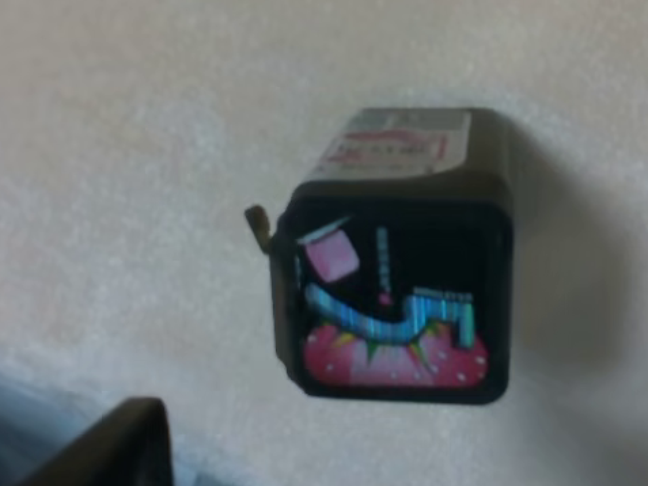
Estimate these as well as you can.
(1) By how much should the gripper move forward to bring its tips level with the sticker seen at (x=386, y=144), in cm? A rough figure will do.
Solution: Approx. 7 centimetres
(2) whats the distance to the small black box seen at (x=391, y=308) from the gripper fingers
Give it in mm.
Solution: Approx. 34 millimetres
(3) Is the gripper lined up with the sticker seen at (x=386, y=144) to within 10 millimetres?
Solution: Nope
